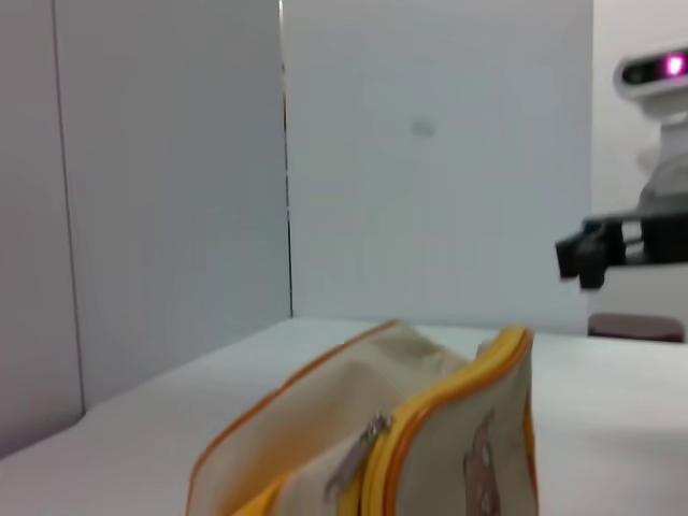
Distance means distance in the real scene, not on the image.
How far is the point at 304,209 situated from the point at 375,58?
0.721 ft

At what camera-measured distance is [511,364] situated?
0.914 ft

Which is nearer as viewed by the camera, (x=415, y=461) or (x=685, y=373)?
(x=415, y=461)

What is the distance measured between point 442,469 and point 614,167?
179.4 centimetres

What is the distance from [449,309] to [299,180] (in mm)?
271

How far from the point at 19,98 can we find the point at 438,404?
42.9cm

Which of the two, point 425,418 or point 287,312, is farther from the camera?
point 287,312

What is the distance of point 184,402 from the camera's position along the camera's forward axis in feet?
1.918

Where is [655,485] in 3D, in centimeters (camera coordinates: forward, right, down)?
(41.1, 19.8, 14.0)

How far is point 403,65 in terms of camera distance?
830 mm

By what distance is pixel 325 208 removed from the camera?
896mm

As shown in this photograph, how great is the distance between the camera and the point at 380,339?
31.6cm

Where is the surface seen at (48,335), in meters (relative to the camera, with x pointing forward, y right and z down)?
(0.533, -0.232, 0.060)

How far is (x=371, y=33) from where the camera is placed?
2.754 ft

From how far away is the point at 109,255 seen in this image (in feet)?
1.958

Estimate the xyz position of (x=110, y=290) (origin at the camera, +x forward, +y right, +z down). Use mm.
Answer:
(598, -206, 27)

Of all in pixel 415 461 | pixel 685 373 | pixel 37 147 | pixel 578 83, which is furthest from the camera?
pixel 578 83

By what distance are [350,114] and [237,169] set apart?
176 mm

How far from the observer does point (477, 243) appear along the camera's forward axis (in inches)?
32.37

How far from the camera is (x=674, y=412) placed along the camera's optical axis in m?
0.528

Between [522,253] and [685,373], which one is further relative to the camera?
[522,253]

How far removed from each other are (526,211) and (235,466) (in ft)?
2.057

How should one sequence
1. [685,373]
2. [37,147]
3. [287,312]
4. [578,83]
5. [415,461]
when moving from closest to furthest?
1. [415,461]
2. [37,147]
3. [685,373]
4. [578,83]
5. [287,312]
